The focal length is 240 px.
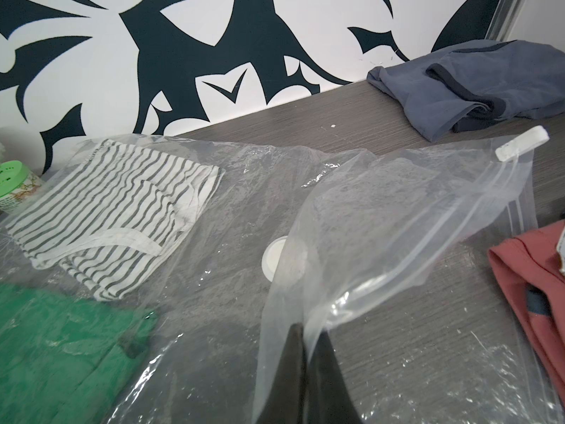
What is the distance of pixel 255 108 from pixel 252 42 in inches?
4.44

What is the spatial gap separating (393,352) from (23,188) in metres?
0.54

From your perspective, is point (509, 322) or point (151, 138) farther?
point (151, 138)

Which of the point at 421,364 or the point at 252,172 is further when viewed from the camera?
the point at 252,172

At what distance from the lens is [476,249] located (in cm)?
24.1

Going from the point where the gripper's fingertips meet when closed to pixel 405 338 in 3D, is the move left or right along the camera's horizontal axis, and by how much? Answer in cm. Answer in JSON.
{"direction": "right", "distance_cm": 10.5}

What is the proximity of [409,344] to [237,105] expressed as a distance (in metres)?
0.47

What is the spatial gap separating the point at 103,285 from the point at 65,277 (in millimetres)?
60

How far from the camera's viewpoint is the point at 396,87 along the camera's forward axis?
1.357ft

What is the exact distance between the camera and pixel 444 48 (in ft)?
1.52

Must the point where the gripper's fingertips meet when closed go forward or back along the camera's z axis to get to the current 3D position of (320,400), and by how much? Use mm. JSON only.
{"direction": "back", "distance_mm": 35}

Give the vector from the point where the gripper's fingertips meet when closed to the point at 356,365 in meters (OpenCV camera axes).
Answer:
(0.058, 0.079, 0.111)

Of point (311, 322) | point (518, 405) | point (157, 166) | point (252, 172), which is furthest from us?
point (157, 166)

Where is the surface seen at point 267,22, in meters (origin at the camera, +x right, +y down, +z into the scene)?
(-0.025, -0.311, 0.408)

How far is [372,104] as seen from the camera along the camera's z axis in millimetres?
437

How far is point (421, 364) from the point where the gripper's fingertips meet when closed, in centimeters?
16.9

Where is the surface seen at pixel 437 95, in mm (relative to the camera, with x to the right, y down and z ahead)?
(269, -190, 384)

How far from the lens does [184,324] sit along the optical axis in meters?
0.26

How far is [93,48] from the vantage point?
1.265 feet

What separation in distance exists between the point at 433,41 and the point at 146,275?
0.69m

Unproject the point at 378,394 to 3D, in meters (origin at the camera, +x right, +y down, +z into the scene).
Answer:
(0.080, 0.142, 0.194)

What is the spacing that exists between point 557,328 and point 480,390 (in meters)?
0.07

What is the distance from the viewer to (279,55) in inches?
17.58

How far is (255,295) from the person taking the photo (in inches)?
10.20

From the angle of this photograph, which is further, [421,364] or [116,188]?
[116,188]

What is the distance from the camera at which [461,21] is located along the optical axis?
1.572 ft

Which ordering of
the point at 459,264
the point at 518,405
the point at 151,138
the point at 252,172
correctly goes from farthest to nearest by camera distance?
the point at 151,138 → the point at 252,172 → the point at 459,264 → the point at 518,405
